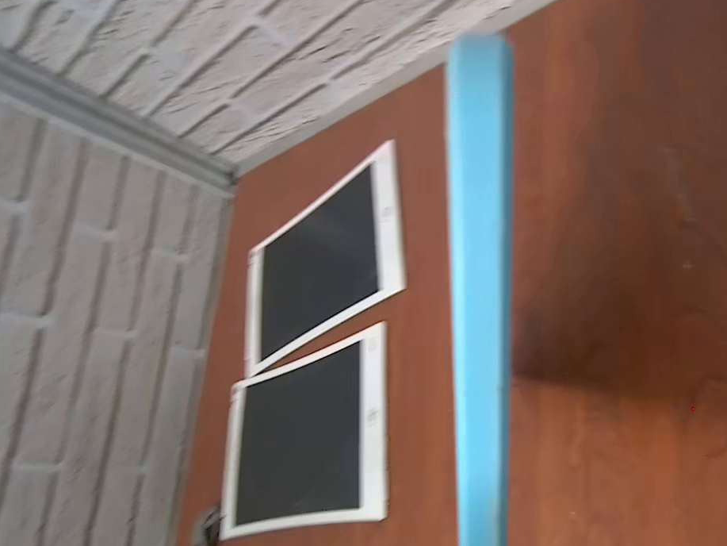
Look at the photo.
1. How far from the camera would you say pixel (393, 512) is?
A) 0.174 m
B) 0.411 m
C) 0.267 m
B
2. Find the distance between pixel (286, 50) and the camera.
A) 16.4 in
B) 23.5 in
B
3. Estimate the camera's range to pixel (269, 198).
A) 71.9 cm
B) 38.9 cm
A
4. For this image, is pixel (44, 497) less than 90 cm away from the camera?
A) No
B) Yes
B
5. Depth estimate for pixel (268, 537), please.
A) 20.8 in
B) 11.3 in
A
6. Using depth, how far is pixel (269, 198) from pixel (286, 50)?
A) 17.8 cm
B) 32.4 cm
A
